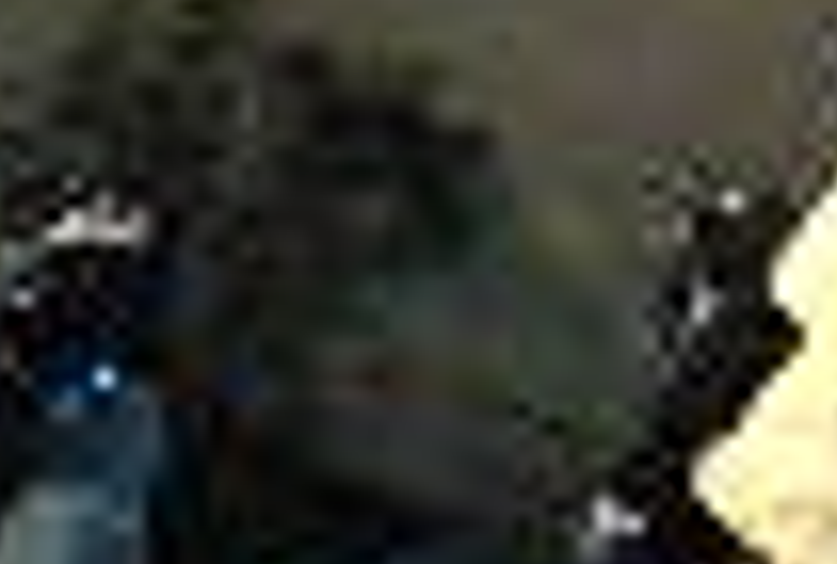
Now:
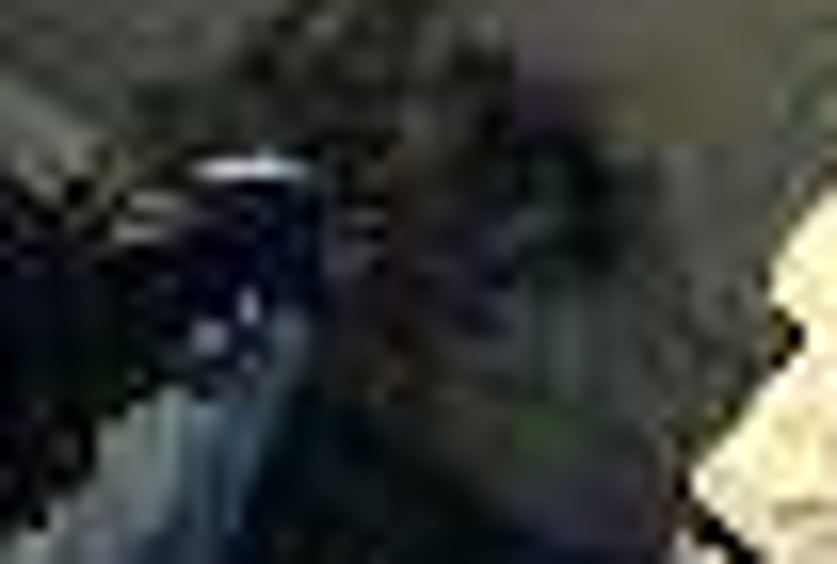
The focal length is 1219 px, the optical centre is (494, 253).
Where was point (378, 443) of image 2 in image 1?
[249, 444]
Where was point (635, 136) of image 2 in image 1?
[463, 109]
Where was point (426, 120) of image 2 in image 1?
[254, 124]
